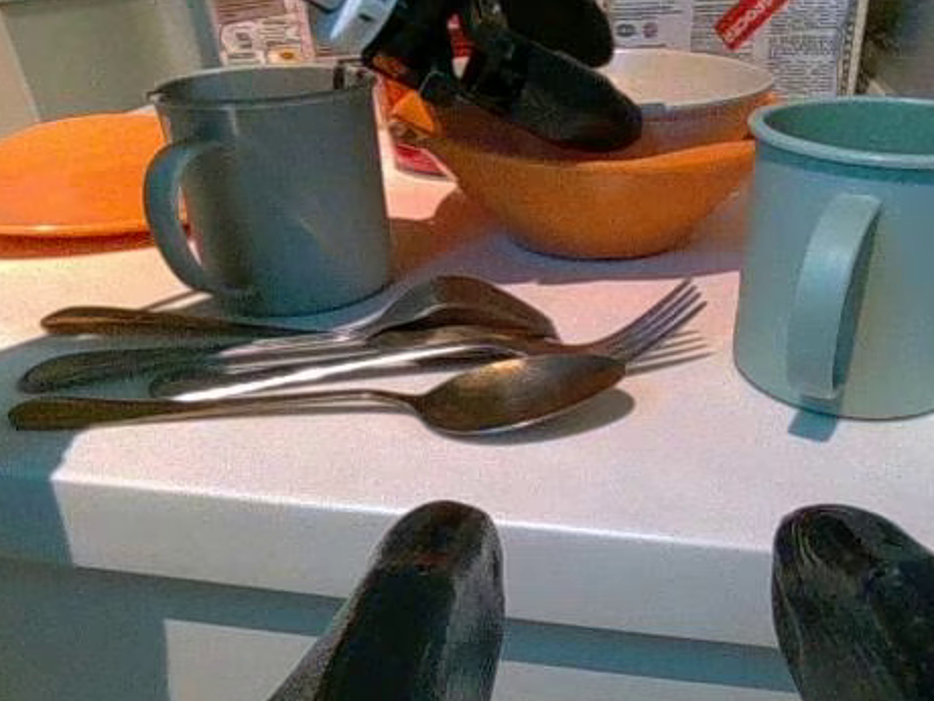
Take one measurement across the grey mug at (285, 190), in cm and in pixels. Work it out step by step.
True span ≈ 8.6 cm
Edge pixels: (143, 202), (381, 183)
Span in the image = √((381 - 143)² + (202 - 183)²) = 239 px
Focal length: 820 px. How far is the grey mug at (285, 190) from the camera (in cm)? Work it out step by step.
Distance from the camera = focal length · true span / span in the image = 820 · 8.6 / 239 = 29.5 cm
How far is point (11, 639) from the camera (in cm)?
29.2
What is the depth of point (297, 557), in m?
0.233
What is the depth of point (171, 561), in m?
0.242
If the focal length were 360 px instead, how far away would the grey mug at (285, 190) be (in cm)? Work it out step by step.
Distance from the camera = focal length · true span / span in the image = 360 · 8.6 / 239 = 13.0 cm
